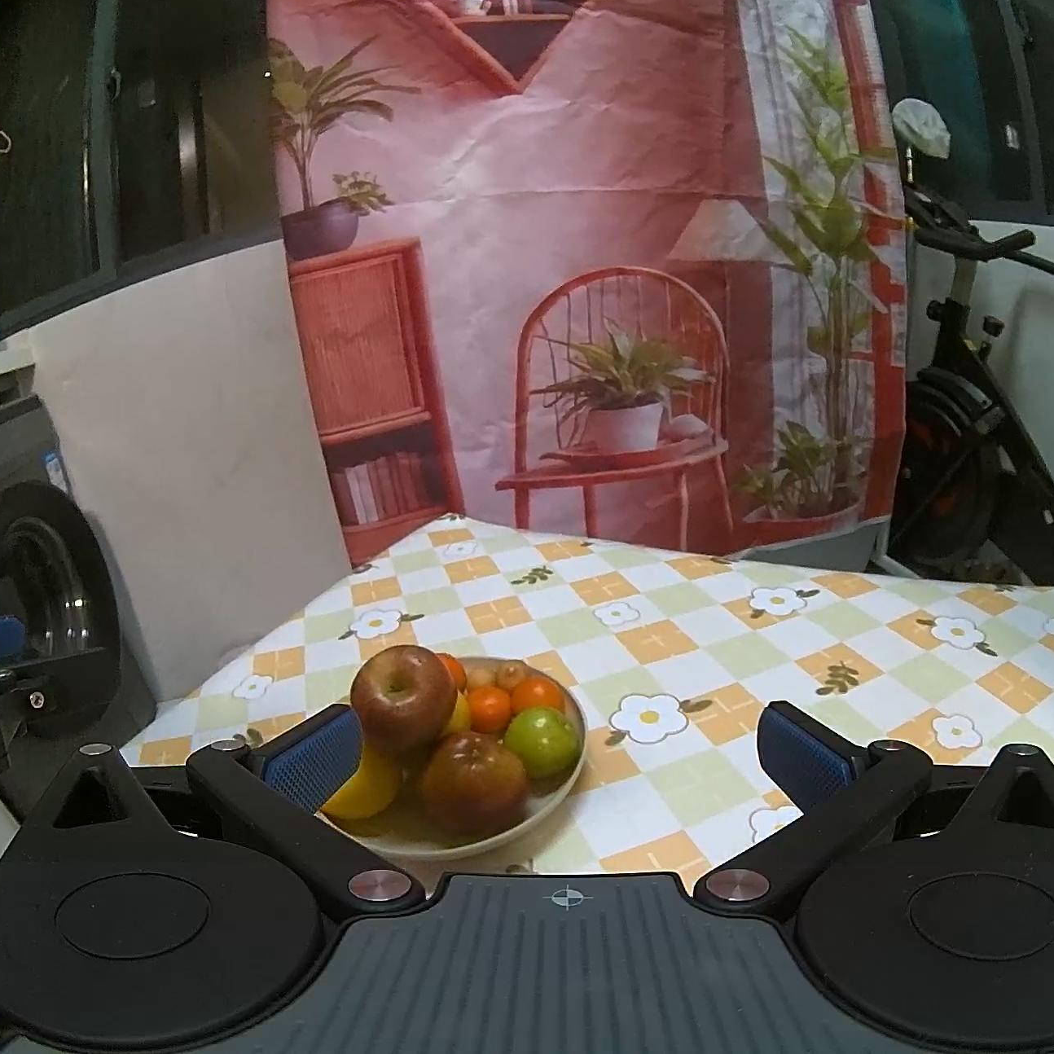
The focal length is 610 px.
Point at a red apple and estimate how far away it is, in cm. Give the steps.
Pixel: (400, 695)
Opposite edges: (384, 649), (424, 745)
Size in the image = sqrt((424 - 384)^2 + (745 - 649)^2) = 104 px
Physical size: about 5.9 cm
Distance from the camera = focal length * physical size / size in the image = 610 * 5.9 / 104 = 34.6 cm
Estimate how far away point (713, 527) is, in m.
1.198
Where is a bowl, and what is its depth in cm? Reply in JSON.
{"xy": [400, 835], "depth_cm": 33.9}
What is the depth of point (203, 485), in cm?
113.0
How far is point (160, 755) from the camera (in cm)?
41.3
